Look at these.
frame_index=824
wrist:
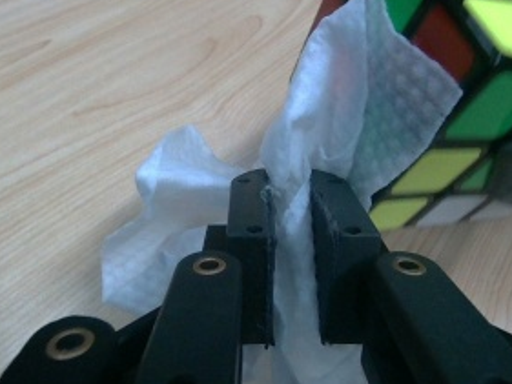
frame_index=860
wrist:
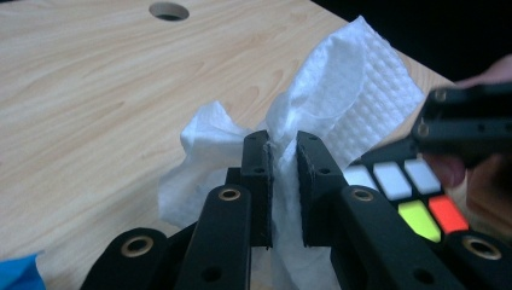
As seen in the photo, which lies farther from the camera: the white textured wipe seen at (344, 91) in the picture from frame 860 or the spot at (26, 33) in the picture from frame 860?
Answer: spot at (26, 33) in the picture from frame 860
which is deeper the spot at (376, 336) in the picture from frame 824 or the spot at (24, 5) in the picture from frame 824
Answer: spot at (24, 5) in the picture from frame 824
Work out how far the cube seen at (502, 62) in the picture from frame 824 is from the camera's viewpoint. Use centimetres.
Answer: 5.9
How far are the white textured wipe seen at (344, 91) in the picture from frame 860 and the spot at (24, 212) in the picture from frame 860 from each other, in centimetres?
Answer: 19.6
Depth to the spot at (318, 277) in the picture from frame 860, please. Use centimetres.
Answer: 7.9
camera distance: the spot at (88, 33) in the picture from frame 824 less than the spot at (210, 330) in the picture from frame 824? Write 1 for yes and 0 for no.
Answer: 0
